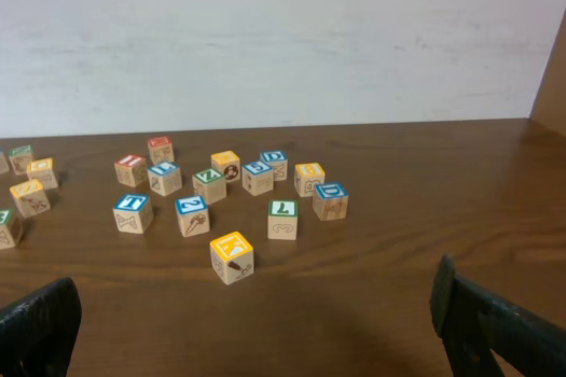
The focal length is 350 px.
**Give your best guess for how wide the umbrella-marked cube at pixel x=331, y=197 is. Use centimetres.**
3.7 cm.

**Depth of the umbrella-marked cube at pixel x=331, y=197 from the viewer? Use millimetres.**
378 mm.

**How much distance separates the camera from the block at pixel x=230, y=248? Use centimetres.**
30.8 cm.

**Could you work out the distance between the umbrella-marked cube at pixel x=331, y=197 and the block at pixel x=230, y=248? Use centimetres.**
13.2 cm.

